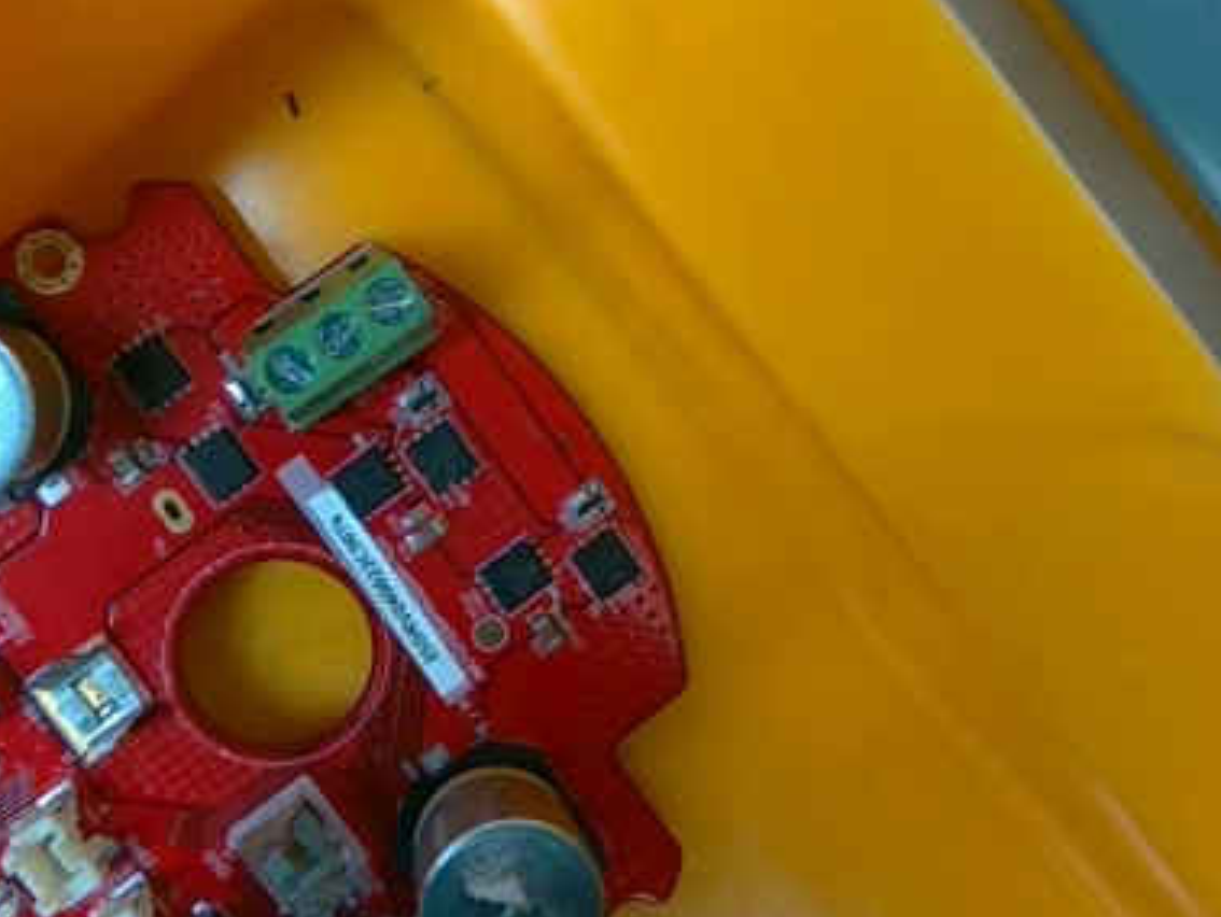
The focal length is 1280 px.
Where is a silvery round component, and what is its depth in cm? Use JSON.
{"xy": [502, 883], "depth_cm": 10.7}
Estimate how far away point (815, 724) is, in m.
0.131
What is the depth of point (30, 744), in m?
0.118
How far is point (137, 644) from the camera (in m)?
0.120
